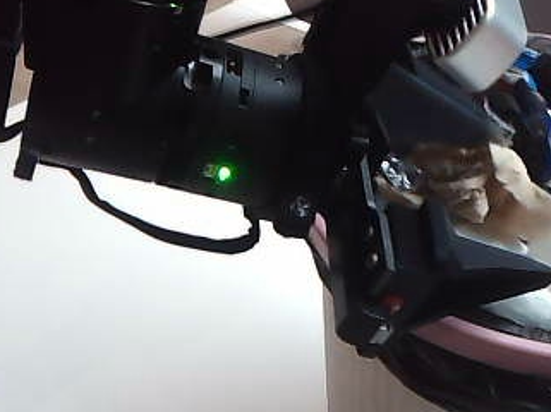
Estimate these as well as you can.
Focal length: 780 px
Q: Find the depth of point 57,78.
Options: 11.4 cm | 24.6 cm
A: 24.6 cm
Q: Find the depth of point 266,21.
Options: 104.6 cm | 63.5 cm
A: 104.6 cm
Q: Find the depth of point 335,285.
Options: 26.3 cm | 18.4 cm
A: 26.3 cm
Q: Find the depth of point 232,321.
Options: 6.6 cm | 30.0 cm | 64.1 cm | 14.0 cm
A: 64.1 cm
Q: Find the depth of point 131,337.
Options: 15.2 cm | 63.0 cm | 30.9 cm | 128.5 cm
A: 63.0 cm
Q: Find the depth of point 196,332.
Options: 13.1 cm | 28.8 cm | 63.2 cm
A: 63.2 cm
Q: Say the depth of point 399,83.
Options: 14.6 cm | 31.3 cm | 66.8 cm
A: 31.3 cm
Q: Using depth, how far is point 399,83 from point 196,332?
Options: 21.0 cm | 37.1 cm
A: 37.1 cm
